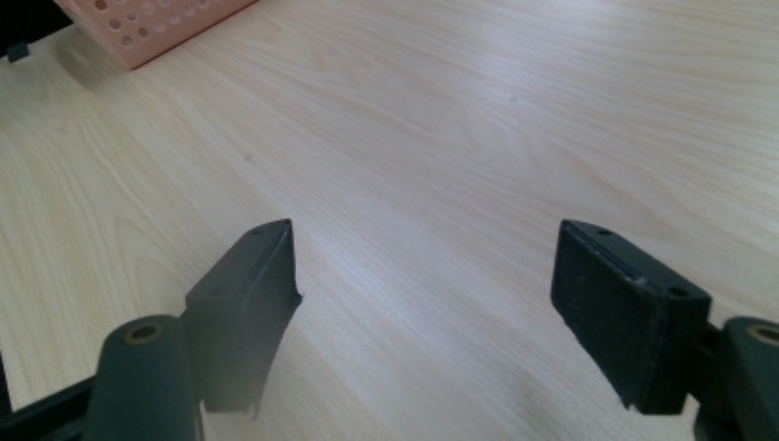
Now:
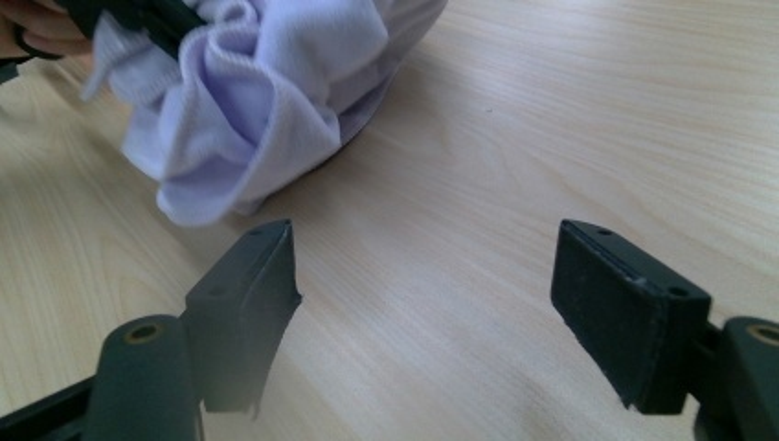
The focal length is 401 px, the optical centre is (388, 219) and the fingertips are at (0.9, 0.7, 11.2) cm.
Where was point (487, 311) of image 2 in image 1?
[515, 302]
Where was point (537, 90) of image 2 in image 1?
[562, 79]
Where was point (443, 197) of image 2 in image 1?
[468, 185]
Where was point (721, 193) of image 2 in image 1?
[757, 187]
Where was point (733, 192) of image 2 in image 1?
[769, 186]
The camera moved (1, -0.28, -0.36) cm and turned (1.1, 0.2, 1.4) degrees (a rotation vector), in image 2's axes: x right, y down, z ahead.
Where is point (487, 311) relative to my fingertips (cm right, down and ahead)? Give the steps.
Same point in image 1: (515, 302)
Lens distortion: small
Without the rotation = (515, 302) rotated by (-1.1, -0.2, -1.4) degrees = (516, 307)
Disparity in x = 516 - 487 = 29 px
Pixels from centre = 516 - 388 = 128 px
Depth = (focal length * move right - pixels from centre * move ahead) / disparity = (401 * 1 - 128 * (-0.36)) / 29 = (401 - (-46.08)) / 29 = 447.08 / 29 = 15.4 cm
Right of the camera = (x - centre x) * depth / focal length = (487 - 388) * 15.4 / 401 = 3.8 cm
Down from the camera = (y - centre y) * depth / focal length = (311 - 219) * 15.4 / 401 = 3.5 cm
From the fingertips = (right, down, depth) - fingertips = (3.8, 3.5, 15.4) - (0.9, 0.7, 11.2) = (2.9, 2.8, 4.2) cm
Between the fingers? no
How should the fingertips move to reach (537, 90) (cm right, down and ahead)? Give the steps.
Same point in image 1: (562, 79)
Lens distortion: small
Without the rotation = (562, 79) rotated by (-1.1, -0.2, -1.4) degrees = (556, 84)
Disparity in x = 556 - 537 = 19 px
Pixels from centre = 556 - 388 = 168 px
Depth = (focal length * move right - pixels from centre * move ahead) / disparity = (401 * 1 - 168 * (-0.36)) / 19 = (401 - (-60.48)) / 19 = 461.48 / 19 = 24.3 cm
Right of the camera = (x - centre x) * depth / focal length = (537 - 388) * 24.3 / 401 = 9.0 cm
Down from the camera = (y - centre y) * depth / focal length = (90 - 219) * 24.3 / 401 = -7.8 cm
From the fingertips = (right, down, depth) - fingertips = (9.0, -7.8, 24.3) - (0.9, 0.7, 11.2) = (8.1, -8.5, 13.1) cm
Between the fingers? no
